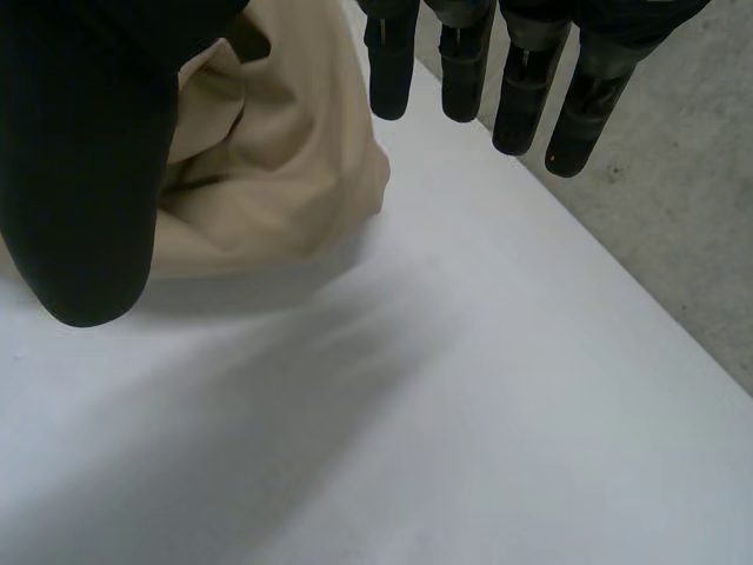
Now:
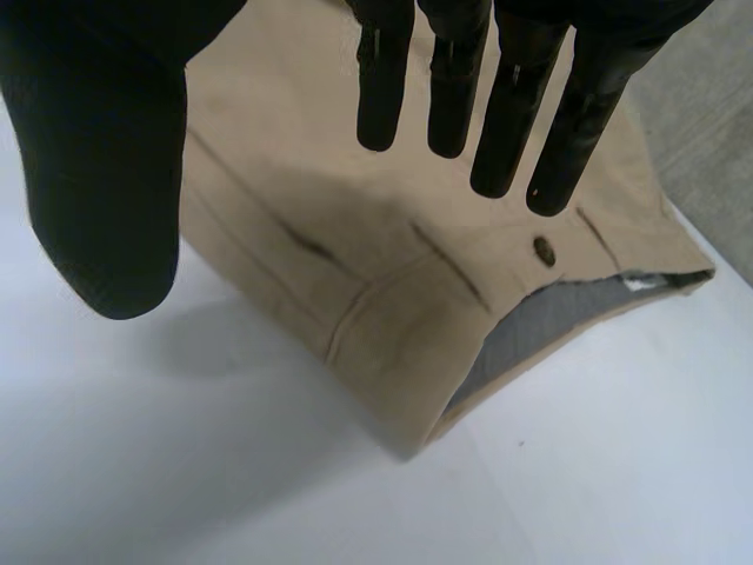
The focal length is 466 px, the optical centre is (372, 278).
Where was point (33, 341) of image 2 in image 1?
out of view
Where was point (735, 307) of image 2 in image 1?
[529, 217]
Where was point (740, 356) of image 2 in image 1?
[519, 258]
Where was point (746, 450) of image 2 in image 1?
[499, 332]
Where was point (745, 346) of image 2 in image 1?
[527, 249]
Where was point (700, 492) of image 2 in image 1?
[446, 371]
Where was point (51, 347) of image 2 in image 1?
out of view
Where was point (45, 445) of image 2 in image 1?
out of view
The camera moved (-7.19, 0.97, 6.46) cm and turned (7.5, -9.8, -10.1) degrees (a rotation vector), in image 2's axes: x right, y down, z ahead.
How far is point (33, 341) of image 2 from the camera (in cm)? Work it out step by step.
Same point in image 1: out of view, so can't triangulate
Depth by eye ≈ 11.7 cm
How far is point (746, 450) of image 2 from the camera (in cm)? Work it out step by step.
Same point in image 1: (499, 332)
Lens distortion: small
Corrected for the turn = (499, 332) rotated by (-7.5, 9.8, 10.1) degrees = (576, 432)
Parallax in x = 576 − 746 = -170 px
Pixels from centre = 576 − 372 = 204 px
Depth = (focal length × move right − pixels from centre × move ahead) ÷ parallax = (466 × (-7.19) − 204 × 6.46) ÷ (-170) = (-3350.54 − 1317.84) ÷ (-170) = -4668.38 ÷ (-170) = 27.5 cm
